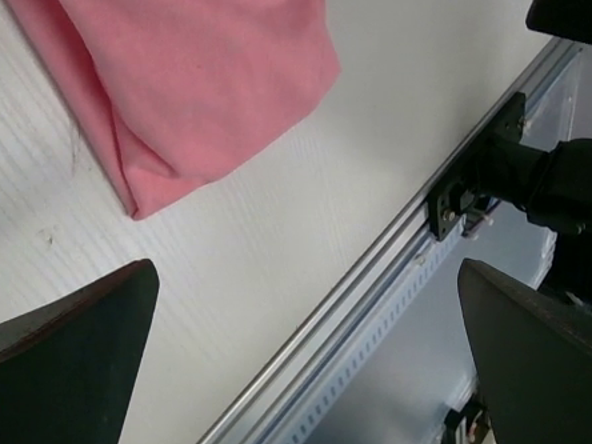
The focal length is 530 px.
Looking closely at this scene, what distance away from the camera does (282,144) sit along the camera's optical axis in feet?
1.060

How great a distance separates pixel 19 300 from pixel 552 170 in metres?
0.453

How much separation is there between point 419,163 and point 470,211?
155mm

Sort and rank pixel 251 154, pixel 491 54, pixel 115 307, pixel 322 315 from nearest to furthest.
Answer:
pixel 115 307, pixel 251 154, pixel 322 315, pixel 491 54

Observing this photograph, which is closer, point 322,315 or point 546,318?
point 546,318

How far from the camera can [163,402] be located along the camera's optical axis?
12.82 inches

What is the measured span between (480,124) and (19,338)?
21.09 inches

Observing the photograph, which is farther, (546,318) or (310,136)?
(310,136)

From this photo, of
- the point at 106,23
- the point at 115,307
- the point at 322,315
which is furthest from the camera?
the point at 322,315

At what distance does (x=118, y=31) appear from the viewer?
0.191 m

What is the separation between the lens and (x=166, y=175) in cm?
24.6

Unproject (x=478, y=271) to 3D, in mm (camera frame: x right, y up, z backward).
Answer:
(48, -13, -135)

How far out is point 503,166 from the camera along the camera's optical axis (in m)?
0.526

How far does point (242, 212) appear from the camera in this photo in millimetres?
317

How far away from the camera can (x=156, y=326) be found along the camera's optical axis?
29.9 cm

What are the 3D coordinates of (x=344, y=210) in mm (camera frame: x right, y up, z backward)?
(38, 9, -405)

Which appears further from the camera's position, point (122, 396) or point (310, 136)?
point (310, 136)

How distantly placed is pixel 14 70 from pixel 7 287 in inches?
3.57

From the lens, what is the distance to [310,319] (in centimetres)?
42.3

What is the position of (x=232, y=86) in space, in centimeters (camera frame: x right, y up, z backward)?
(-2.9, 6.3, -24.3)

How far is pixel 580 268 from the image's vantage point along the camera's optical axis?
6.022ft

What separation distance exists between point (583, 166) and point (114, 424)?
478 millimetres

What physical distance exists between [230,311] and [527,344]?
0.259 metres
